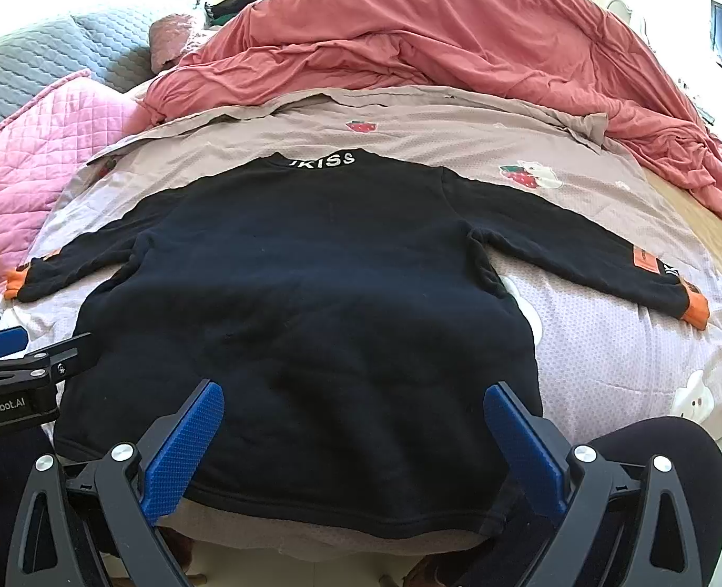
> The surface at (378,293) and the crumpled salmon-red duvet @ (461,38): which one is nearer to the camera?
the surface at (378,293)
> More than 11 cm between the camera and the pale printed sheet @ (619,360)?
yes
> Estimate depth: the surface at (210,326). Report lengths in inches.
9.7 in
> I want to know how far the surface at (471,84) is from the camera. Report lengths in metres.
0.577 m
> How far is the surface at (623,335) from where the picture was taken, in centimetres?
23.1 cm
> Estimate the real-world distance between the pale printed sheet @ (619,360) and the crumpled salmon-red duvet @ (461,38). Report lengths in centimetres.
75.0 cm
